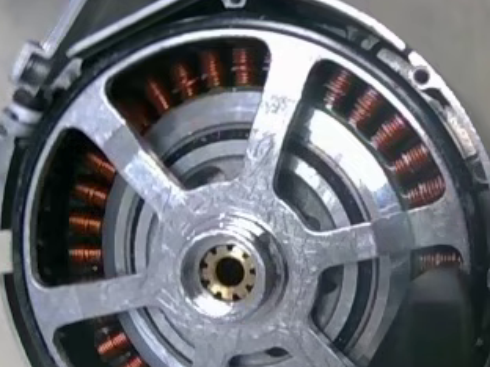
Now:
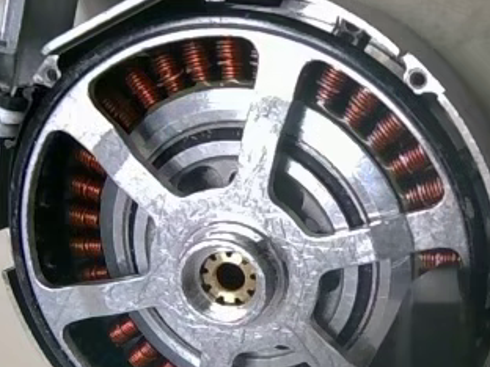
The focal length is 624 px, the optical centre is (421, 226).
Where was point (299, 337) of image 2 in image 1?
moved
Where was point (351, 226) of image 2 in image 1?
moved
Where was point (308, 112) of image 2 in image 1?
moved
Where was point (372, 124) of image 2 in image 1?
moved
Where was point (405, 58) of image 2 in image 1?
moved
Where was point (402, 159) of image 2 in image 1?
moved
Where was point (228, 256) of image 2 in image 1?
moved
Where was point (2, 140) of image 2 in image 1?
moved
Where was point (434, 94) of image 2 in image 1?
moved
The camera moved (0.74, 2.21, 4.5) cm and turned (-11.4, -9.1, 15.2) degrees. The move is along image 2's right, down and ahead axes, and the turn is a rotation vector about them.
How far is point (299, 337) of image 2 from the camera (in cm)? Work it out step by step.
Same point in image 1: it moved, so can't triangulate
Depth by eye: about 10.0 cm
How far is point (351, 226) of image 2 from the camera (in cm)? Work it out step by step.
Same point in image 1: it moved, so can't triangulate
Depth by eye: about 9.6 cm
